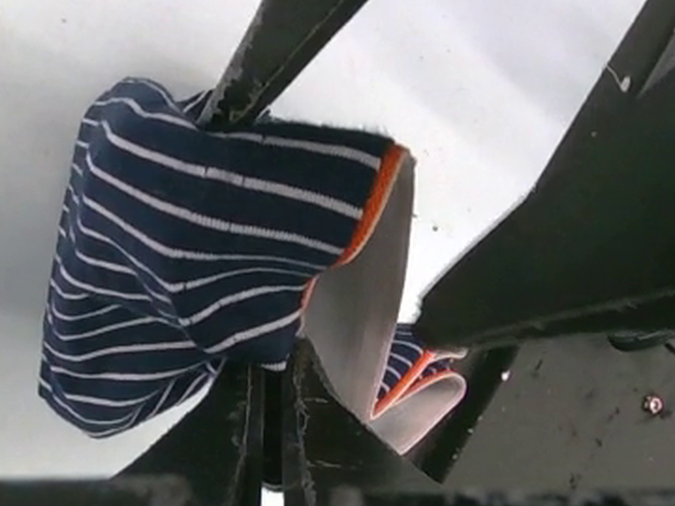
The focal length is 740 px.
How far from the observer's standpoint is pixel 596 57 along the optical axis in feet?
1.342

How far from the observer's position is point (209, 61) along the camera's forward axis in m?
0.326

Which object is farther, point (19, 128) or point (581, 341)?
point (581, 341)

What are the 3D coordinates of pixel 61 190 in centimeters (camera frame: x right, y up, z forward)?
(-11.3, 2.5, 29.3)

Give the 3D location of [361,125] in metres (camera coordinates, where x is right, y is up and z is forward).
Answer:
(0.011, 0.060, 0.349)

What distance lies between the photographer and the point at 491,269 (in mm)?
117

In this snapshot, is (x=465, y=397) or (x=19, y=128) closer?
(x=19, y=128)

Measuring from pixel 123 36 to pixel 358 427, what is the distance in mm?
263

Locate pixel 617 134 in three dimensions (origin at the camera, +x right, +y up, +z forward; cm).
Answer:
(4.2, 1.8, 11.4)

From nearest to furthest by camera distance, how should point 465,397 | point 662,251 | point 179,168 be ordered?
point 662,251 → point 179,168 → point 465,397

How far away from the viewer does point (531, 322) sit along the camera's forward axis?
4.38 inches

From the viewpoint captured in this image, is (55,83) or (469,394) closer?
(55,83)

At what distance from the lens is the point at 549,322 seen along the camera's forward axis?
11.0 centimetres

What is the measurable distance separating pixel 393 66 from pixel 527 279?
0.266m

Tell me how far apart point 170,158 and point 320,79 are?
230 millimetres

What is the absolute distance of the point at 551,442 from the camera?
35.6 cm

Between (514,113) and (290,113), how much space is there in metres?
0.120

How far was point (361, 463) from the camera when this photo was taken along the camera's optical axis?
3.34 inches

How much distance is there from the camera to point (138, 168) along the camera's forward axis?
0.129 metres

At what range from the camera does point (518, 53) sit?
1.277 feet

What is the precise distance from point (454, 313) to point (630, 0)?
0.367 meters

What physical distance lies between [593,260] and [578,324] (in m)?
0.013

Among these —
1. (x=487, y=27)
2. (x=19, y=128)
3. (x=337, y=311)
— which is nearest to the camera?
(x=337, y=311)
